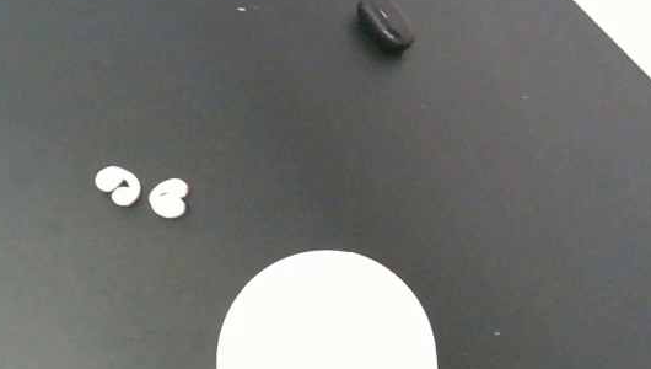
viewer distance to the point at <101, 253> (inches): 13
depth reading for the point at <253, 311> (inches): 4
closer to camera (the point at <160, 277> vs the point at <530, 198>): point at <160, 277>
